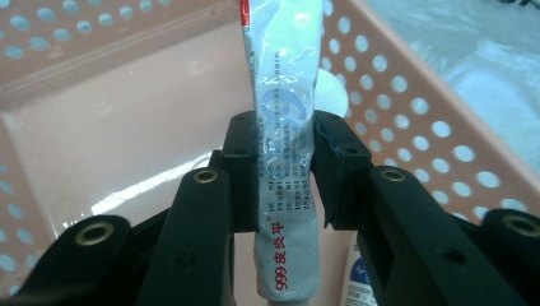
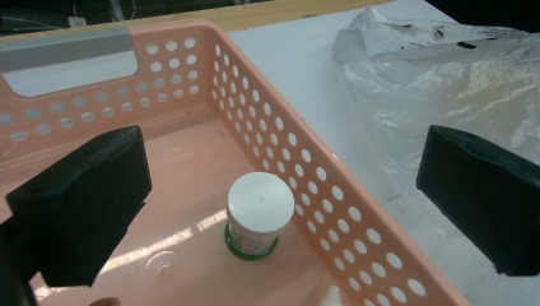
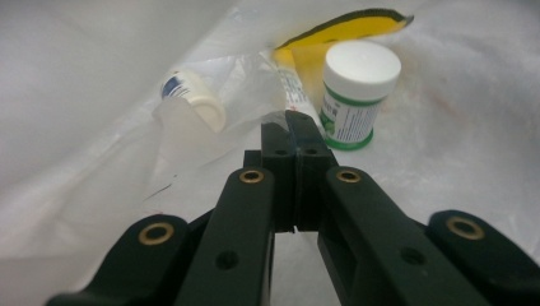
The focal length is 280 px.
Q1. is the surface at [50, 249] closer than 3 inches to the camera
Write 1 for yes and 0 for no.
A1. 0

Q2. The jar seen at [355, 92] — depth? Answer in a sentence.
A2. From where the picture was taken, the jar seen at [355, 92] is about 5.9 inches away.

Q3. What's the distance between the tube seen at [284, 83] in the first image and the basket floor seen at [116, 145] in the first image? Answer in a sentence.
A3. The distance of the tube seen at [284, 83] in the first image from the basket floor seen at [116, 145] in the first image is about 5.6 inches.

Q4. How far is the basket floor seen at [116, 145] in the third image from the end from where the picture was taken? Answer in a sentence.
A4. The basket floor seen at [116, 145] in the third image from the end appears at a camera distance of 7.2 inches.

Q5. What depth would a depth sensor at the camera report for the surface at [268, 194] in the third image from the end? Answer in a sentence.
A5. The camera sees the surface at [268, 194] in the third image from the end at a depth of 3.6 inches.

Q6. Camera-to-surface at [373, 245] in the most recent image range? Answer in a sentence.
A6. The surface at [373, 245] in the most recent image sits 2.1 inches from the camera.

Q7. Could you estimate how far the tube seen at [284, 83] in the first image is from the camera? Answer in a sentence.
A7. Looking through the camera, the tube seen at [284, 83] in the first image is about 3.7 inches away.

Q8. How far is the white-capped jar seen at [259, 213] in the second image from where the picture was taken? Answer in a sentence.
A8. The camera is separated from the white-capped jar seen at [259, 213] in the second image by 6.2 inches.

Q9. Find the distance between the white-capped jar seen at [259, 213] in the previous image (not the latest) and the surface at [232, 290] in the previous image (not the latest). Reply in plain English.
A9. Straight-line distance, the white-capped jar seen at [259, 213] in the previous image (not the latest) to the surface at [232, 290] in the previous image (not the latest): 2.5 inches.

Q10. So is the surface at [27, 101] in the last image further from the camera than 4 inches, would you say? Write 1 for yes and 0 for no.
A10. 1

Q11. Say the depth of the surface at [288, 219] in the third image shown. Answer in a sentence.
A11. The surface at [288, 219] in the third image shown appears at a camera distance of 3.8 inches.

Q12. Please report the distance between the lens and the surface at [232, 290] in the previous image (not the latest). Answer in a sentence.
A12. Judging by eye, the surface at [232, 290] in the previous image (not the latest) is 7.1 inches from the camera.

